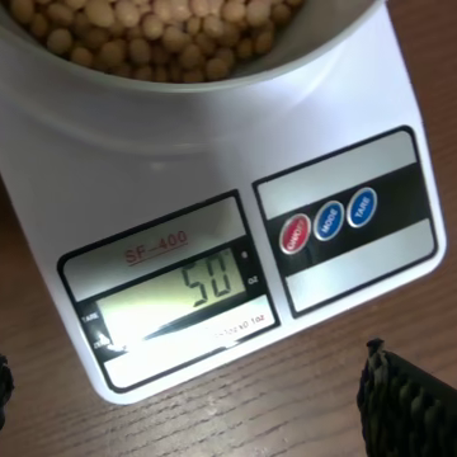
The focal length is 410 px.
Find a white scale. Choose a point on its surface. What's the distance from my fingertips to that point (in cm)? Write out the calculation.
Where the fingertips would meet: pixel (184, 375), depth ≈ 9.5 cm
White scale: pixel (212, 241), depth ≈ 14.9 cm
Forward = object depth - fingertip depth = 14.9 - 9.5 = 5.4 cm
Right of the fingertips ≈ 1.0 cm
Down from the fingertips ≈ -2.9 cm
Straight-line distance = √(forward² + right² + down²) = √(5.4² + 1.0² + (-2.9)²) = 6.2 cm
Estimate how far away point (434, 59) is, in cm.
18.2
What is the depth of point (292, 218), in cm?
15.4
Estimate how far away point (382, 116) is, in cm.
15.6
